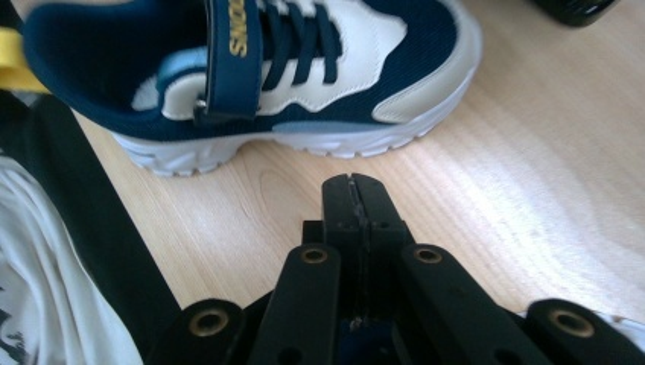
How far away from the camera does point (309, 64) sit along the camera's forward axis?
14.8cm

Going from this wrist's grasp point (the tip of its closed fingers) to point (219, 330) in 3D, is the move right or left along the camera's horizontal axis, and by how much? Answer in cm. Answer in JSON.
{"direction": "left", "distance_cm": 2.5}

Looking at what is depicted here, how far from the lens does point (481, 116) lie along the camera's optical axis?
187 mm

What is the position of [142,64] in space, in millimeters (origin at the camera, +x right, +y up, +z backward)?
(-97, 63, -177)

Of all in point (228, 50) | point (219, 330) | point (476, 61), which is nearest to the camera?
point (219, 330)

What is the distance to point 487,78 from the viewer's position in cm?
18.9

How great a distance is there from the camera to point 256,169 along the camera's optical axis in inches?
8.58

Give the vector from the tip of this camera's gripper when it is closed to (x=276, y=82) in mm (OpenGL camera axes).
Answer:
(-29, 50, -34)

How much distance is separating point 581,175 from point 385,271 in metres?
0.153

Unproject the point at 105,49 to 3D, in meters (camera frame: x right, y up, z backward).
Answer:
(-0.106, 0.065, -0.161)

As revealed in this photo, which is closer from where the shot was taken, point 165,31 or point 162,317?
point 165,31

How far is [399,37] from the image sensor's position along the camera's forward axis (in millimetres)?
155

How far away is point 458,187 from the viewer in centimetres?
18.6

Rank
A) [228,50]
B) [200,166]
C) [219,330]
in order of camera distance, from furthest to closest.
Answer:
[200,166] → [228,50] → [219,330]

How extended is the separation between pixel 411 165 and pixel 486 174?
0.041 metres

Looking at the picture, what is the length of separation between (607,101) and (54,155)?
1.549 feet

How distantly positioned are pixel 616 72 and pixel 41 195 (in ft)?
1.526

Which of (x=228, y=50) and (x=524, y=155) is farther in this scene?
(x=524, y=155)

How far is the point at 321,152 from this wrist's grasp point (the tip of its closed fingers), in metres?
0.094

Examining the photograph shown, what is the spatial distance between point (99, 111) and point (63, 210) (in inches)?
9.33

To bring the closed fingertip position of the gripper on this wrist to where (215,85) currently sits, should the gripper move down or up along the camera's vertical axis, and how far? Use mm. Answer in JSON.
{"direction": "up", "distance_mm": 43}

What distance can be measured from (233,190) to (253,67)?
109 millimetres

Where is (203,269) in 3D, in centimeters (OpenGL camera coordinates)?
(-7.9, -5.8, -21.9)

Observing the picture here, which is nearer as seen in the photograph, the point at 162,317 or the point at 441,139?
the point at 441,139

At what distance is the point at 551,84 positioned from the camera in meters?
0.180

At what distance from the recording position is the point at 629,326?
0.159 metres

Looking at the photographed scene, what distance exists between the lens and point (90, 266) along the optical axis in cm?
30.1
